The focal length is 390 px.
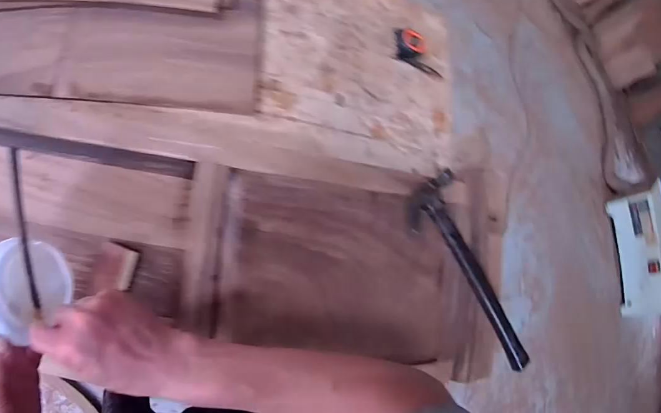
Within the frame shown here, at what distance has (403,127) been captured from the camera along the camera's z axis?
72.3 centimetres

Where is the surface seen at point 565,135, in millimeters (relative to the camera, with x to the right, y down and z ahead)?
(1535, -411, 2124)

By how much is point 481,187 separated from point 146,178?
584 millimetres

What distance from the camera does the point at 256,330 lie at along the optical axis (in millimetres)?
513

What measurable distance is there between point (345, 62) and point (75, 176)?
515 mm

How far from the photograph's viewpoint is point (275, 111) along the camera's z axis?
0.620 meters

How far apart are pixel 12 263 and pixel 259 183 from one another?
0.350m

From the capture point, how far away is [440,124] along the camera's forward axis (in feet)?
2.546

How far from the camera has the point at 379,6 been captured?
0.752 m

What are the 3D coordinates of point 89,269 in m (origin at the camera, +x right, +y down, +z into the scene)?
(-0.298, 0.087, 0.411)

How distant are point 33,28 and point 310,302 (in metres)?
0.637

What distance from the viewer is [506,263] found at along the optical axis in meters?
1.729

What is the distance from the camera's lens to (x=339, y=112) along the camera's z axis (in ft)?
2.210

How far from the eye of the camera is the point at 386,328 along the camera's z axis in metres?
0.596

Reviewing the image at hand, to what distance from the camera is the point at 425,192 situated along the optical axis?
24.97 inches

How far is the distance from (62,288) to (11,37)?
485 mm

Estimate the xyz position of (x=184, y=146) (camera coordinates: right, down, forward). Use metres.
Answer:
(-0.201, -0.082, 0.502)

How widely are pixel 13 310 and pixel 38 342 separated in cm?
13.7
